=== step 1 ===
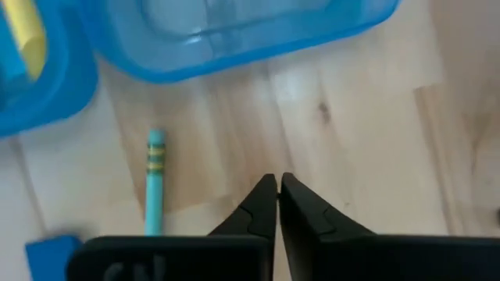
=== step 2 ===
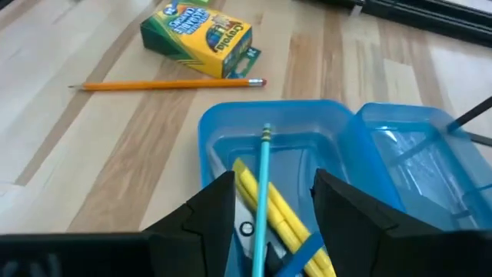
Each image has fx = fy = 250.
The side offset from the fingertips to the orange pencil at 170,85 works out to 9.1 centimetres to the left.
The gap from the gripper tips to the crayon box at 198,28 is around 22.0 centimetres.
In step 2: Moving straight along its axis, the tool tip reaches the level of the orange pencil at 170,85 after 16.1 centimetres.
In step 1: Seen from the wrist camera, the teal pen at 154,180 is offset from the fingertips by 5.6 centimetres to the left.
